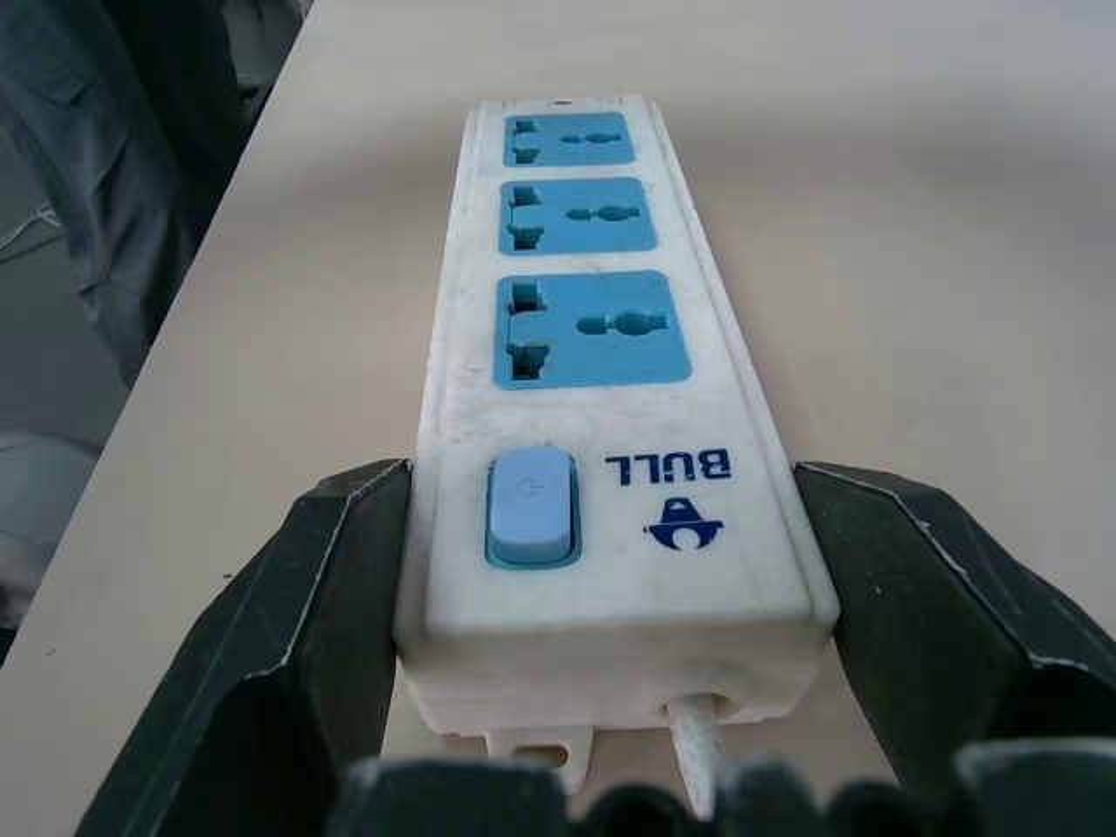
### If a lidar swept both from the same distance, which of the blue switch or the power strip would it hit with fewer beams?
The blue switch.

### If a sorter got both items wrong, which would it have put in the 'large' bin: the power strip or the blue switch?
The blue switch.

